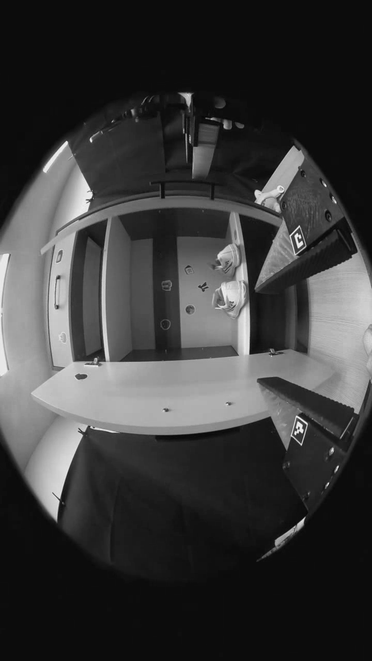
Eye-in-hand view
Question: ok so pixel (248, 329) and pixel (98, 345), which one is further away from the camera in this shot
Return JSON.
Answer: {"result": "pixel (98, 345)"}

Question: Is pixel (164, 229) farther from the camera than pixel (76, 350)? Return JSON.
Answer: {"result": true}

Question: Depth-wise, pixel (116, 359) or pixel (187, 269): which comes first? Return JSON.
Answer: {"result": "pixel (116, 359)"}

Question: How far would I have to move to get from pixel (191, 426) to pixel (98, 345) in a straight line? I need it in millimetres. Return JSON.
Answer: {"result_mm": 603}

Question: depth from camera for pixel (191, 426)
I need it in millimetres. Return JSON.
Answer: {"result_mm": 165}

